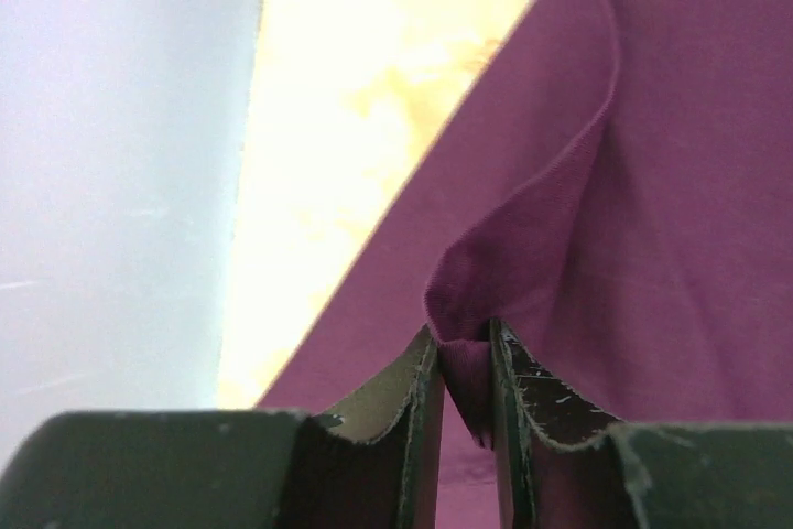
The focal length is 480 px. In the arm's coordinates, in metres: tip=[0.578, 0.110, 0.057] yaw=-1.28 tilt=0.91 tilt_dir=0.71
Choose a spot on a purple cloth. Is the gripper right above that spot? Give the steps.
Purple cloth: at (663, 195)
Where the gripper would land: (488, 318)
Offset right in the image ≈ 0.056 m
Offset up in the image ≈ 0.040 m
Image right, in the arm's axes = (cos(yaw), sin(yaw)) = (cos(-1.28), sin(-1.28)) = (0.287, -0.958)
Image up, in the arm's axes = (-sin(yaw), cos(yaw)) = (0.958, 0.287)
Move = offset right × image right + offset up × image up = 0.056 × (0.287, -0.958) + 0.040 × (0.958, 0.287) = (0.054, -0.042) m
Goal = tip + move = (0.578, 0.110) + (0.054, -0.042) = (0.632, 0.068) m
Distance to move = √(0.054² + (-0.042)²) = 0.068 m
Lined up (within 0.02 m)? 0.068 ≥ 0.02, so no
